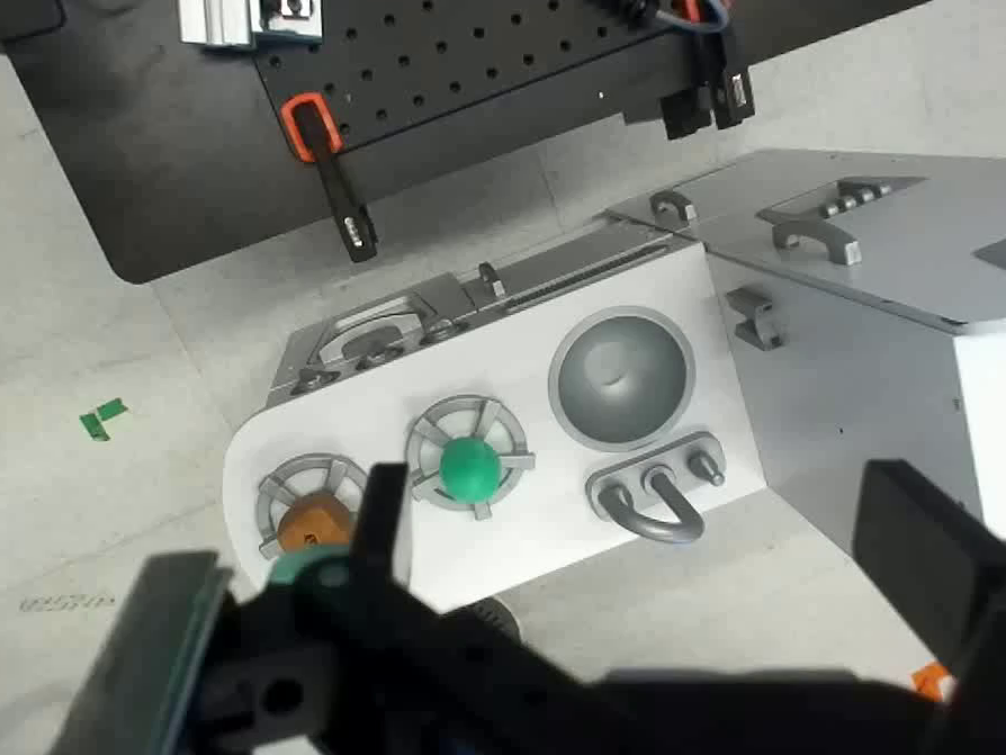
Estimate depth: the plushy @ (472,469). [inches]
Somewhere near 33.7 in.
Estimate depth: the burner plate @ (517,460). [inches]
Somewhere near 35.2 in.
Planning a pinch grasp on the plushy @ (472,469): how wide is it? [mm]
Maybe 67 mm.
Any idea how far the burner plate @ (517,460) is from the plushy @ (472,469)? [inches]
Approximately 2.4 in.
